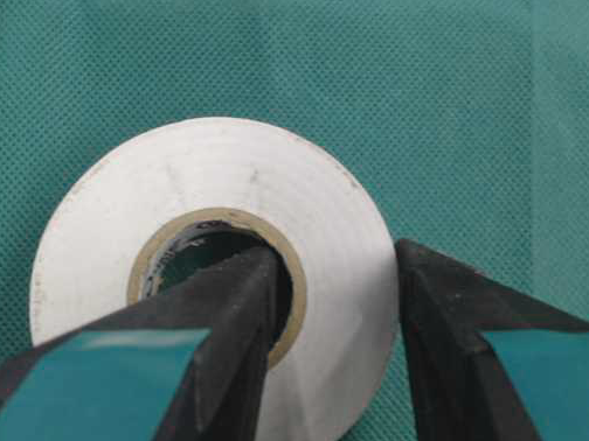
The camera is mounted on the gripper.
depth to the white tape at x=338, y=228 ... 150 millimetres
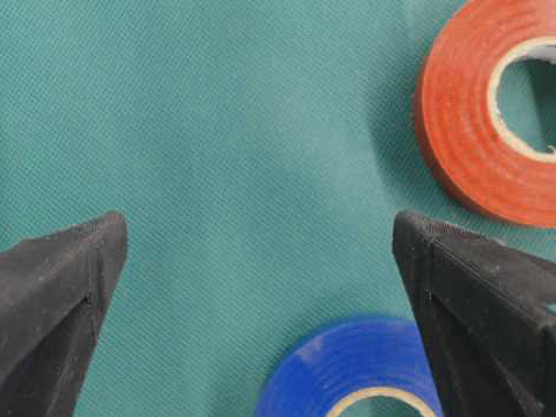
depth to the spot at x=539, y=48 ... 221 millimetres
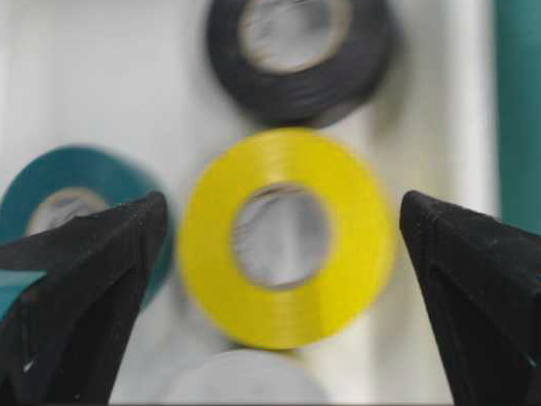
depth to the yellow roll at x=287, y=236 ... 238 millimetres
